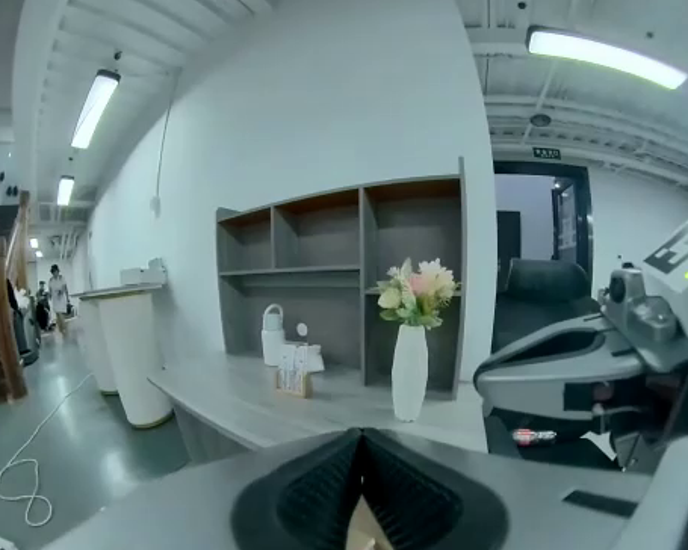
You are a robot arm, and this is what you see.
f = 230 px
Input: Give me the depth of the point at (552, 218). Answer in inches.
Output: 111.9 in.
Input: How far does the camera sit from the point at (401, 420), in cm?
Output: 41.6 cm.
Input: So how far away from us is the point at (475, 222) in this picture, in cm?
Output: 58.1 cm.
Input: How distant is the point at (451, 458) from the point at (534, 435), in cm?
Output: 96.0 cm.
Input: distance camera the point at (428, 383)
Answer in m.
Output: 0.587 m.
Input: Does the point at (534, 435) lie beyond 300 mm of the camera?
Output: Yes.
